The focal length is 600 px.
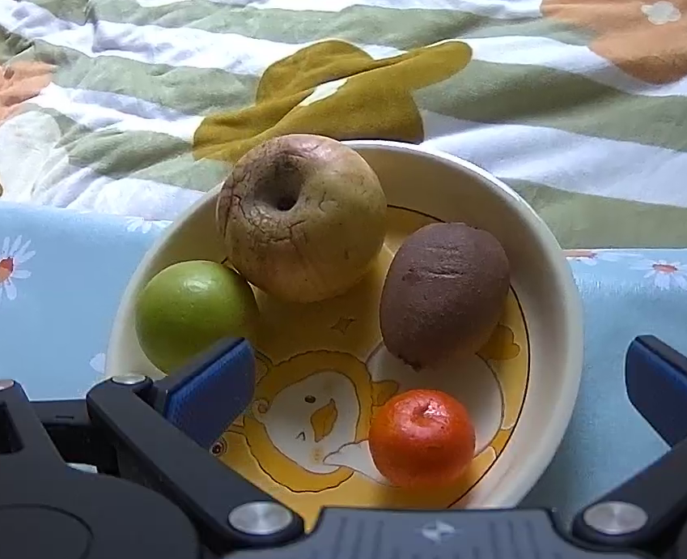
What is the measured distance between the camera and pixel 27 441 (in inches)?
2.91

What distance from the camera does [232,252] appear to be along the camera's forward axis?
0.810 feet

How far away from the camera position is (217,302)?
239 millimetres

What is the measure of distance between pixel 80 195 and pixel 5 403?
0.617 metres

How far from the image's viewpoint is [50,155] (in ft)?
2.299

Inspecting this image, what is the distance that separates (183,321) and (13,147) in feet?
2.091

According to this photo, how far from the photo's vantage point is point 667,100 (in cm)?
52.1

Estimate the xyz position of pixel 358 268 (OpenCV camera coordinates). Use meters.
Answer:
(0.006, -0.004, 0.246)

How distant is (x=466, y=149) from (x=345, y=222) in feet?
1.129

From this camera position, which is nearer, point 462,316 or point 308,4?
point 462,316

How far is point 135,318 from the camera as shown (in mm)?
266

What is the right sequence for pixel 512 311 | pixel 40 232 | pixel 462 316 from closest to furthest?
pixel 462 316, pixel 512 311, pixel 40 232

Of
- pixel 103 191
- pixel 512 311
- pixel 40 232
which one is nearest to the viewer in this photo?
pixel 512 311

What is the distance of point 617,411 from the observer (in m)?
0.225

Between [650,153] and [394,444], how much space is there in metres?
0.429

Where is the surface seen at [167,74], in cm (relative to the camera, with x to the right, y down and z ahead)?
(-23.8, -26.1, 74.1)

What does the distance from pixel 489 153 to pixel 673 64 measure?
0.237m

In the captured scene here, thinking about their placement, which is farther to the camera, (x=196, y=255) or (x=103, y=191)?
(x=103, y=191)

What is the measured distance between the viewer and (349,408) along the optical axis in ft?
0.817

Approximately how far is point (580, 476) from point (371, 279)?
127mm

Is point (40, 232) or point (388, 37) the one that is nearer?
point (40, 232)

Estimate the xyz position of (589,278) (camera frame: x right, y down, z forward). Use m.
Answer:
(0.113, 0.001, 0.264)

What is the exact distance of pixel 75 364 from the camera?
0.299 m
